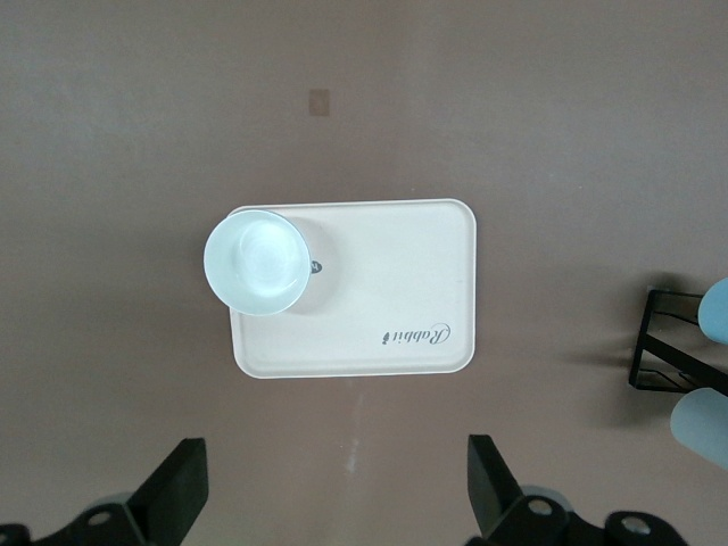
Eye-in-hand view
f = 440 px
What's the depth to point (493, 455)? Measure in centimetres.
Approximately 13.2 cm.
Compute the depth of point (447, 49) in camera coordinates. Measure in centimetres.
Approximately 50.0 cm.
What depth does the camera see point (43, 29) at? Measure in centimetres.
Approximately 50.0 cm.
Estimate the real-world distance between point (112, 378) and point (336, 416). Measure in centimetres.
Approximately 30.2 cm.
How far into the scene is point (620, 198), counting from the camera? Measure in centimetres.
Approximately 53.0 cm.
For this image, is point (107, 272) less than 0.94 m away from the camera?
Yep.
